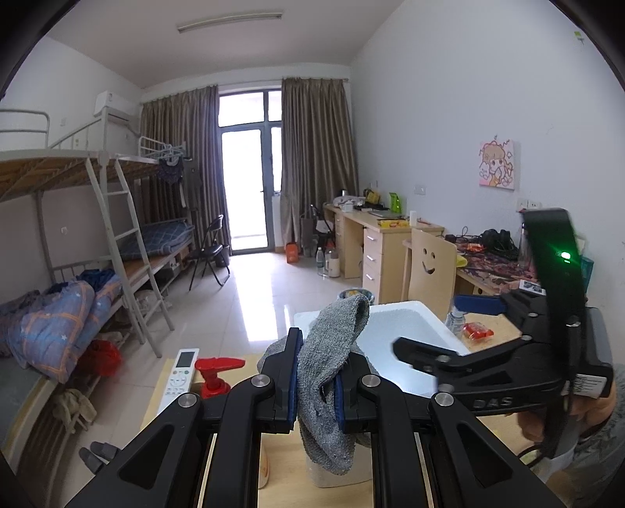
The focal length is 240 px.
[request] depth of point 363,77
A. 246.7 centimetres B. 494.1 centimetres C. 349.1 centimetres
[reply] A
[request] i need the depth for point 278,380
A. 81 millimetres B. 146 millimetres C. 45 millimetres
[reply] A
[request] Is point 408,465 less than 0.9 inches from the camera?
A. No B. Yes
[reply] A
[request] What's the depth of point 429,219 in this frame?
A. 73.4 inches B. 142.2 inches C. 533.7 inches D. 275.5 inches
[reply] A
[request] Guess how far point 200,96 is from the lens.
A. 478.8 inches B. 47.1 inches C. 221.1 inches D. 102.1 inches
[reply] D
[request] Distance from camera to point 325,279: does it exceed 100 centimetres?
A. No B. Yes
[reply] B
